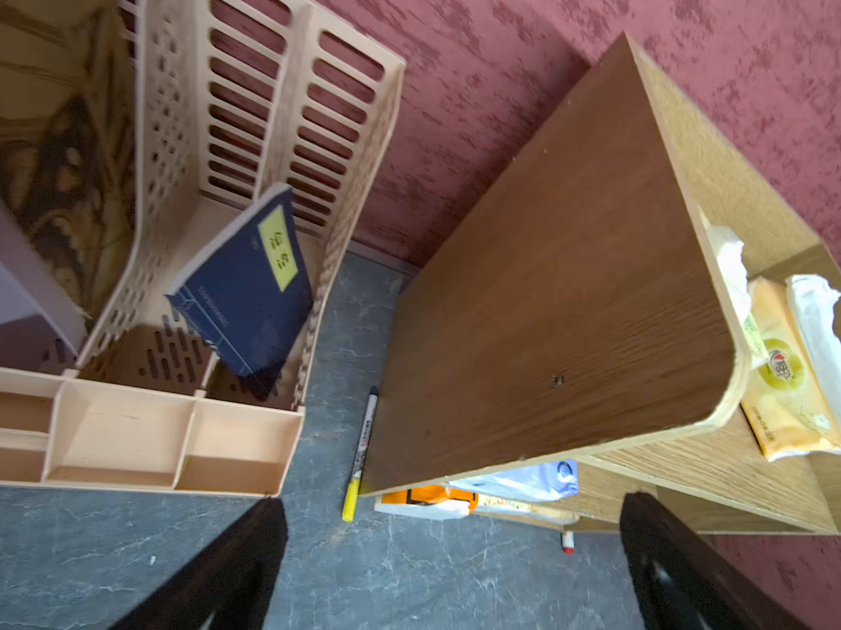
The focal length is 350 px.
Q: How far forward along the gripper's axis does the marker seen at (x=372, y=397) sit relative to the gripper's fingertips, in inches? Roughly is fine. Just the number.
A: 12
Q: Distance of the tan-orange tissue pack seen at (x=792, y=421) from the gripper fingertips, in inches? Roughly is fine. Just the number.
A: 12
Q: Looking at the image, does the navy booklet seen at (x=239, y=292) sit to the right of the end effector?
A: no
Q: How far laterally do the gripper fingers have to travel to be aligned with the marker seen at (x=372, y=397), in inches? Roughly is fine. Just the number. Positive means right.
A: -4
